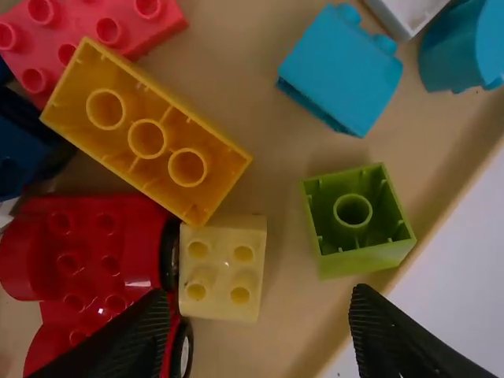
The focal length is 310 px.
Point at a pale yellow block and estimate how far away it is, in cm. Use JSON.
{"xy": [222, 272], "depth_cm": 11.7}
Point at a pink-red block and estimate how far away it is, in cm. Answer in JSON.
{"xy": [95, 32], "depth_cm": 10.3}
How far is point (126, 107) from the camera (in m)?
0.099
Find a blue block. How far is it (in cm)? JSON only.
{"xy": [342, 71], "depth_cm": 9.3}
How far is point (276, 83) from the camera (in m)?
0.120
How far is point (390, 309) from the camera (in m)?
0.074
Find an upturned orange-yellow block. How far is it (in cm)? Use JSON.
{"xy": [150, 130], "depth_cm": 10.5}
